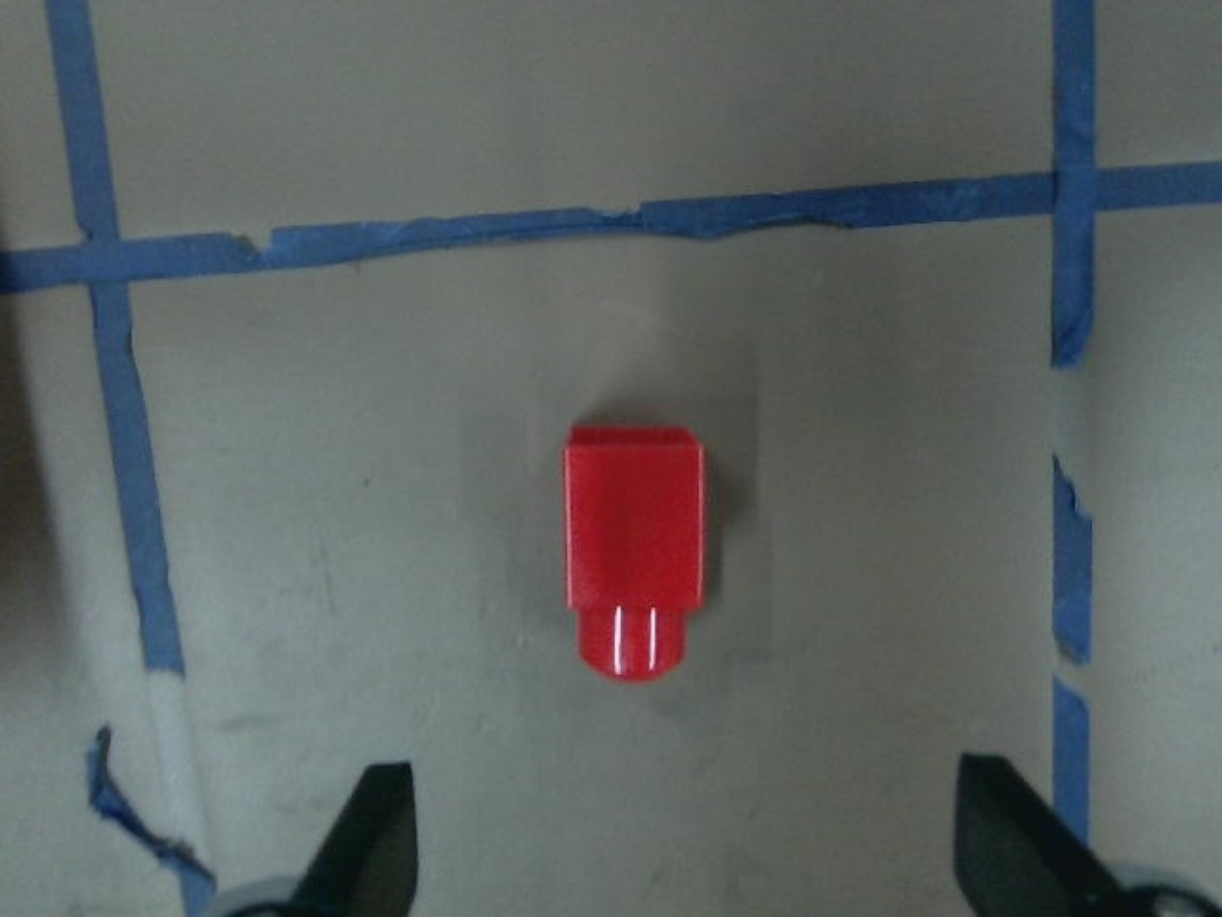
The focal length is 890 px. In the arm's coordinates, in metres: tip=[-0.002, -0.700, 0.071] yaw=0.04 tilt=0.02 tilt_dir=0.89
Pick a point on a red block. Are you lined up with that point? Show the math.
Red block: at (638, 566)
Going straight down, the gripper lands at: (663, 686)
Error right in the image ≈ -0.006 m
Error up in the image ≈ 0.030 m
Image right, in the arm's axes = (cos(yaw), sin(yaw)) = (cos(0.04), sin(0.04)) = (0.999, 0.040)
Image up, in the arm's axes = (-sin(yaw), cos(yaw)) = (-0.040, 0.999)
Move = error right · image right + error up · image up = -0.006 · (0.999, 0.040) + 0.030 · (-0.040, 0.999) = (-0.007, 0.030) m
Goal = tip + move = (-0.002, -0.700) + (-0.007, 0.030) = (-0.009, -0.670) m
Distance to move = √((-0.007)² + 0.030²) = 0.031 m
Lined up (within 0.02 m)? 0.031 ≥ 0.02, so no
